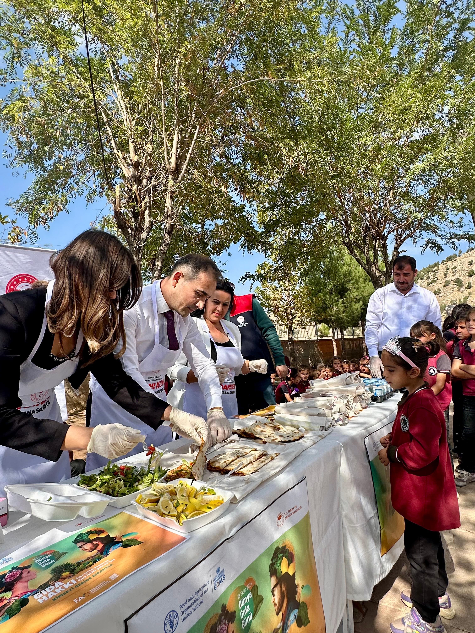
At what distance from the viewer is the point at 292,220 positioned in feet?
29.6

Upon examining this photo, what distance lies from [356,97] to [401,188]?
2503 mm

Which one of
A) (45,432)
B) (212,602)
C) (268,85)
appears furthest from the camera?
(268,85)

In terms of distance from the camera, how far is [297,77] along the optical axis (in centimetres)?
812

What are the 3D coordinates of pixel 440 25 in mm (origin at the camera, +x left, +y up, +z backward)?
(-6076, 8698, -12148)

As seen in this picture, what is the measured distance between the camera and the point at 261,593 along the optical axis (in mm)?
1285

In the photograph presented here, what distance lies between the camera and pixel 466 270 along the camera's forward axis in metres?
57.2

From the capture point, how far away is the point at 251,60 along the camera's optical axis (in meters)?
7.75

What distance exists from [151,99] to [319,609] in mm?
7115

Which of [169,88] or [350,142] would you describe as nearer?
[169,88]

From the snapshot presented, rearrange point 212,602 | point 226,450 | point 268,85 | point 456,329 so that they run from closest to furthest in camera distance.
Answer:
1. point 212,602
2. point 226,450
3. point 456,329
4. point 268,85

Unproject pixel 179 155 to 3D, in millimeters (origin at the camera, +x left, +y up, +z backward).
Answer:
(1002, 2803, -7059)

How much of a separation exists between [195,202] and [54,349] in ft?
22.6

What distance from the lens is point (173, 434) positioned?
7.88 ft

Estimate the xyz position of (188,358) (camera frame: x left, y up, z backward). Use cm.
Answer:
(30, -26, -249)

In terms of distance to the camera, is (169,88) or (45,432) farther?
(169,88)

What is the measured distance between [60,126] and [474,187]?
885cm

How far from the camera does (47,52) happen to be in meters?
6.47

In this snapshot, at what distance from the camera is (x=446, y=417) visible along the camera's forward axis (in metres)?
4.04

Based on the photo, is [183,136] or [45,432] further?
[183,136]

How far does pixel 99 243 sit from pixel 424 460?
64.6 inches

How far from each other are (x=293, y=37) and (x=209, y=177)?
139 inches

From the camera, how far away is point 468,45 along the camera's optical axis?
11836mm
